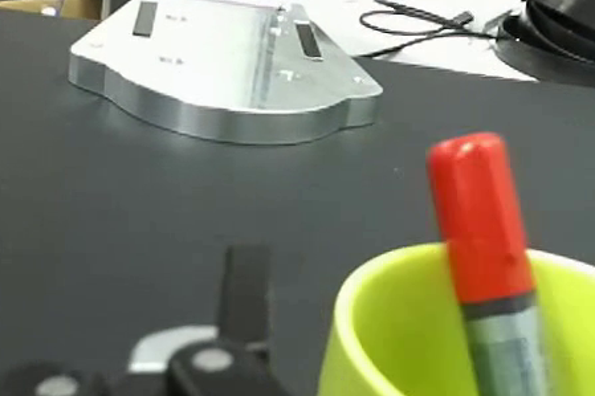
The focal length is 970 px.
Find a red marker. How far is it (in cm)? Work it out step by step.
Position in the image: (473, 194)
Edges: (464, 313), (534, 299)
Size in pixels = √((534 - 464)² + (313 - 299)²) = 71 px
Real size ≈ 1.5 cm
Distance = focal length × real size / size in pixels = 970 × 1.5 / 71 = 20.5 cm
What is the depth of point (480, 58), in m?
0.91
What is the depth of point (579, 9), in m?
0.87
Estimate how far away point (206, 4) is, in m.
0.73
